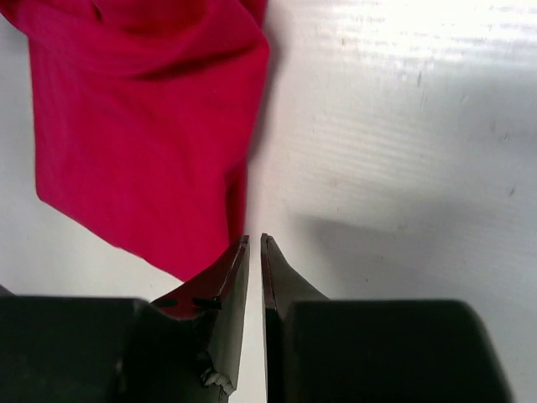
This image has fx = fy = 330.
- How far should I advance the hand so its fingertips are level with the red cloth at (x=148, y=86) (cm)? Tell me briefly.
- Approximately 9.7 cm.
- Is the closest approach of the TCP's axis to the red cloth within 3.4 cm? Write 1 for yes and 0 for no.
- 0
